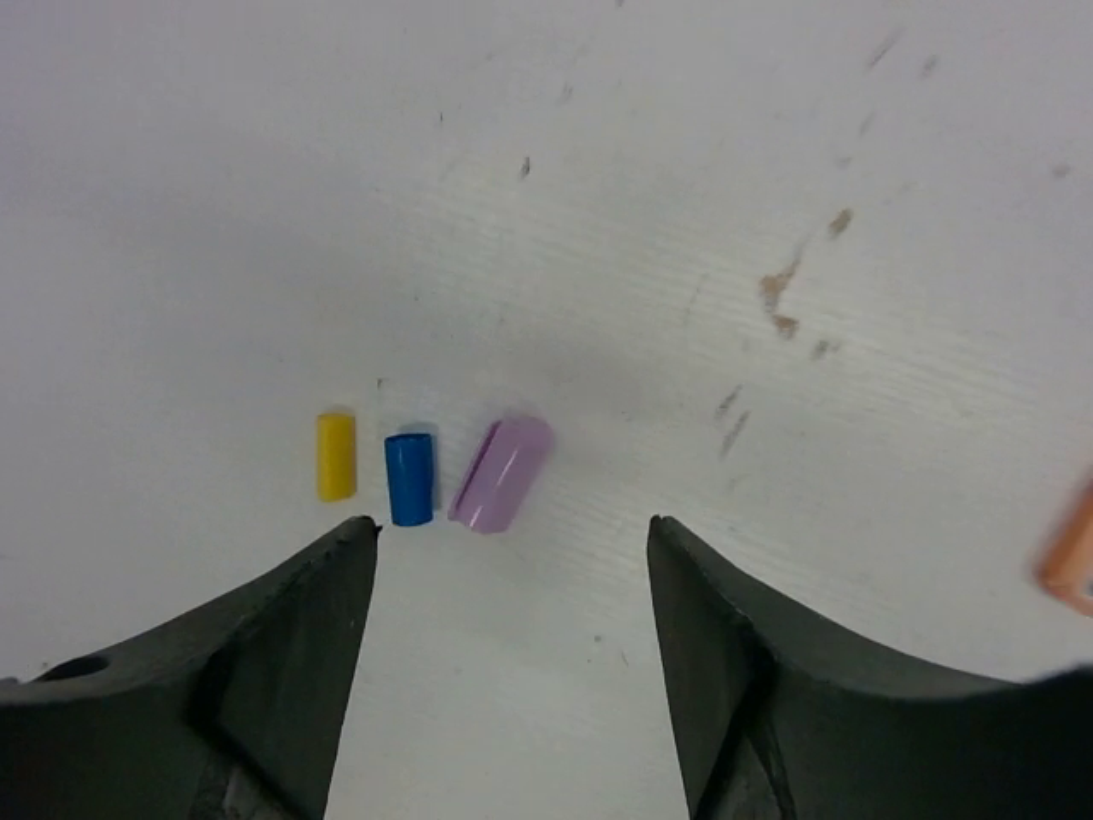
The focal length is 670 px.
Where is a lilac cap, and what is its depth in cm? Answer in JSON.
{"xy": [501, 474], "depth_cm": 22.2}
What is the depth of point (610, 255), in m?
0.226
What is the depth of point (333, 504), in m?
0.247
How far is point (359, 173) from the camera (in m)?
0.227
